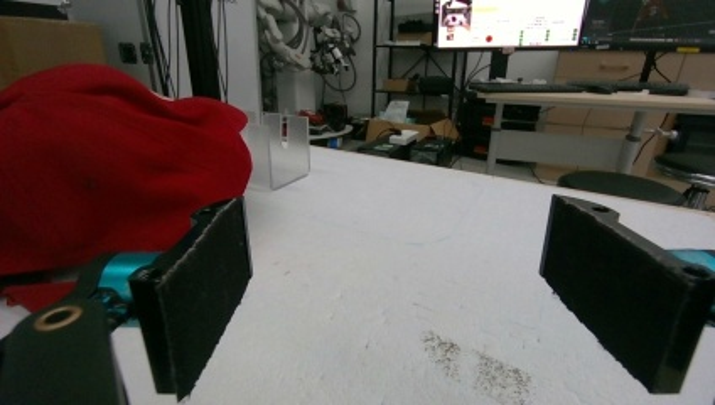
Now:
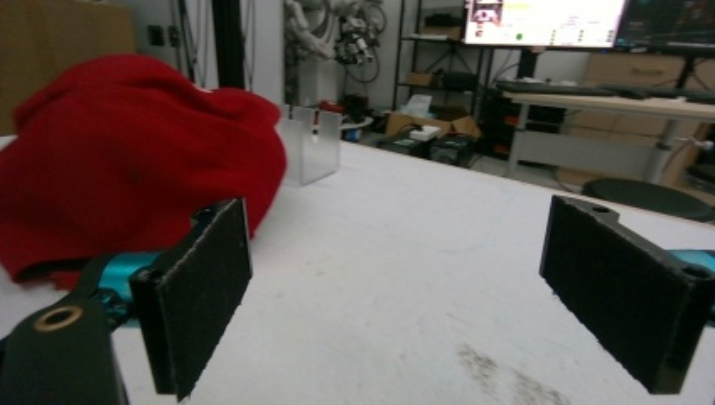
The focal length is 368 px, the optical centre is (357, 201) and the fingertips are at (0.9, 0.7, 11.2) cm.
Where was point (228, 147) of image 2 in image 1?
[188, 152]
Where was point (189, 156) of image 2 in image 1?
[147, 161]
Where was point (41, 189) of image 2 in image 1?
out of view
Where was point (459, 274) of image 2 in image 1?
[426, 265]
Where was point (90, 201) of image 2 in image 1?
[42, 210]
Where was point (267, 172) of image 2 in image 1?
[230, 176]
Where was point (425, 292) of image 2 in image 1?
[392, 284]
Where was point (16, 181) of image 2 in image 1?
out of view
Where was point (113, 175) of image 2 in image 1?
[66, 182]
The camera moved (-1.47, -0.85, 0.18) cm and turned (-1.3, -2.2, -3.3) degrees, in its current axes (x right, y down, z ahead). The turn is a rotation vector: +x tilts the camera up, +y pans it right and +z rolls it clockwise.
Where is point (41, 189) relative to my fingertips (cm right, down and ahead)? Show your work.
In image 1: out of view, so can't triangulate
Estimated depth ≈ 19.5 cm
Right of the camera ≈ -17.0 cm
Down from the camera ≈ -0.6 cm
Offset = (right, down, depth) - fingertips = (-17.0, -0.6, 19.5) - (0.9, 0.7, 11.2) = (-17.9, -1.3, 8.3) cm
Between the fingers? no
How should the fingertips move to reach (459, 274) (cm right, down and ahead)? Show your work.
In image 1: (426, 265)
Lens distortion: small
With the camera's turn undone = (426, 265) rotated by (1.3, 2.2, 3.3) degrees = (437, 261)
Disparity in x = 437 - 459 = -22 px
Pixels from centre = 437 - 357 = 80 px
Depth = (focal length · move right - pixels from centre · move ahead) / disparity = (368 · (-1.47) - 80 · 0.18) / (-22) = (-540.96 - 14.4) / (-22) = -555.36 / (-22) = 25.2 cm
Right of the camera = (x - centre x) · depth / focal length = (459 - 357) · 25.2 / 368 = 7.0 cm
Down from the camera = (y - centre y) · depth / focal length = (274 - 201) · 25.2 / 368 = 5.0 cm
Offset = (right, down, depth) - fingertips = (7.0, 5.0, 25.2) - (0.9, 0.7, 11.2) = (6.1, 4.3, 14.0) cm
Between the fingers? no
